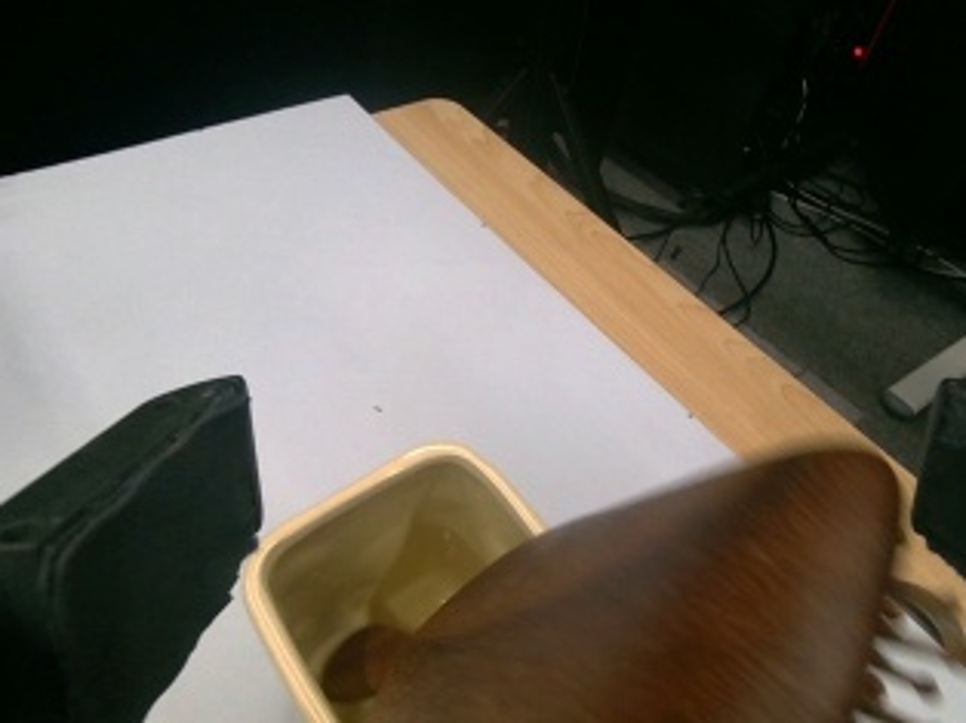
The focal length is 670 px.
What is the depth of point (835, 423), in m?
0.421
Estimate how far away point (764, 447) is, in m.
0.398
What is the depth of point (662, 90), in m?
1.534
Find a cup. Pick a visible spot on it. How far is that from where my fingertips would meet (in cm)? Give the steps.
Where the fingertips would meet: pixel (577, 392), depth ~ 11.2 cm
Cup: pixel (296, 564), depth ~ 20.4 cm
Ahead = object depth - fingertip depth = 20.4 - 11.2 = 9.2 cm
Right of the fingertips ~ -7.9 cm
Down from the fingertips ~ 5.8 cm
Total distance = sqrt(ahead**2 + right**2 + down**2) = sqrt(9.2**2 + (-7.9)**2 + 5.8**2) = 13.4 cm
